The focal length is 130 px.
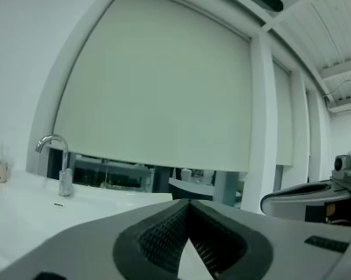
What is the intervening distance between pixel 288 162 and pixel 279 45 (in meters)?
1.553

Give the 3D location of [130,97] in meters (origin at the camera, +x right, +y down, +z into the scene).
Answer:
(-0.286, -0.263, 0.786)

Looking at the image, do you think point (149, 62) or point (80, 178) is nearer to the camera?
point (149, 62)

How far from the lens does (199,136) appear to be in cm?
92.7

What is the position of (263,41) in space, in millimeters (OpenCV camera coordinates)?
(1000, -1149, 1099)

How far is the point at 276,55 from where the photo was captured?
1.312m

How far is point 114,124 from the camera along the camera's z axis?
75.3 cm

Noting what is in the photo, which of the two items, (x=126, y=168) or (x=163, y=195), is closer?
(x=163, y=195)

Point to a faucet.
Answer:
[64,171]

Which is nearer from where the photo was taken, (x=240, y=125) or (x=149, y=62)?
(x=149, y=62)

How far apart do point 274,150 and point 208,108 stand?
73.2cm

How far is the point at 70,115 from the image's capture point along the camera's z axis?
2.194ft

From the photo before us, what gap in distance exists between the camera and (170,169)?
90.1cm

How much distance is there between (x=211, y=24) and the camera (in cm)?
103.1

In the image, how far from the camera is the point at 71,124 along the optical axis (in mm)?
670

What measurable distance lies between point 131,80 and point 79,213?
30.12 inches

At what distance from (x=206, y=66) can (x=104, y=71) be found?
30.54 inches

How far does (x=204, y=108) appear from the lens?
0.951 meters
